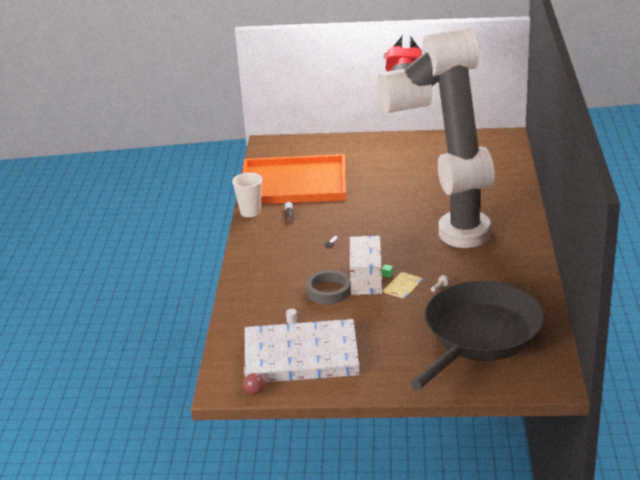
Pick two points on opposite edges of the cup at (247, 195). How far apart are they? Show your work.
True span ≈ 10.6 cm
Opposite edges: (247, 173), (247, 216)
Apparent span = 216 - 173 = 43 px
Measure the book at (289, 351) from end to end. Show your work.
True span ≈ 22.1 cm
Opposite edges: (245, 355), (356, 347)
Apparent span = sqrt((356 - 245)^2 + (355 - 347)^2) = 111 px
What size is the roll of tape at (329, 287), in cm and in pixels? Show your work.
True span ≈ 9.5 cm
Opposite edges: (306, 287), (350, 287)
Apparent span = 350 - 306 = 44 px
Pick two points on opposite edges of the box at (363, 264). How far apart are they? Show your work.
True span ≈ 6.4 cm
Opposite edges: (350, 265), (380, 264)
Apparent span = sqrt((380 - 350)^2 + (265 - 264)^2) = 30 px
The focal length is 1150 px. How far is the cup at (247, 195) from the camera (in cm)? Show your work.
Distance = focal length * true span / apparent span = 1150 * 10.6 / 43 = 283.5 cm
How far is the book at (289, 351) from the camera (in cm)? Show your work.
Distance = focal length * true span / apparent span = 1150 * 22.1 / 111 = 229.0 cm
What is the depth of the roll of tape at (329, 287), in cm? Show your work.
Distance = focal length * true span / apparent span = 1150 * 9.5 / 44 = 248.3 cm
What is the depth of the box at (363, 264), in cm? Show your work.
Distance = focal length * true span / apparent span = 1150 * 6.4 / 30 = 245.3 cm
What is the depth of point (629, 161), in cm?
459.0
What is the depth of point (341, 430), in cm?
333.7
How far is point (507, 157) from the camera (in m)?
2.98
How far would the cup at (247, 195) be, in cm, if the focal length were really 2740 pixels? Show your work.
Distance = focal length * true span / apparent span = 2740 * 10.6 / 43 = 675.4 cm
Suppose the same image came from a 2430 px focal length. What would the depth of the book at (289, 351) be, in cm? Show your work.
Distance = focal length * true span / apparent span = 2430 * 22.1 / 111 = 483.8 cm
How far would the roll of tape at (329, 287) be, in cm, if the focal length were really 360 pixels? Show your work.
Distance = focal length * true span / apparent span = 360 * 9.5 / 44 = 77.7 cm
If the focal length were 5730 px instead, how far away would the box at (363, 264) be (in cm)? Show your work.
Distance = focal length * true span / apparent span = 5730 * 6.4 / 30 = 1222.4 cm
